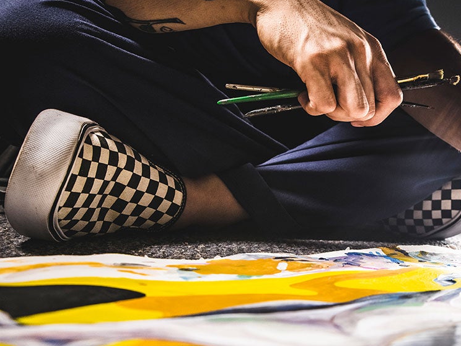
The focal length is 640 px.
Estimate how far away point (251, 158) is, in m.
0.661
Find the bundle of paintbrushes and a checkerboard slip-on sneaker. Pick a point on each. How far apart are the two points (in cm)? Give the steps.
Bundle of paintbrushes: at (293, 93), depth ≈ 47.9 cm
Checkerboard slip-on sneaker: at (86, 182), depth ≈ 51.9 cm
Gap across the image ≈ 18.2 cm
Depth gap = 51.9 − 47.9 = 4.0 cm
Total distance = √(gap across the image² + depth gap²) = √(18.2² + 4.0²) = 18.6 cm
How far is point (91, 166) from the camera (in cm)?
52.2
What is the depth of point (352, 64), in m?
0.459
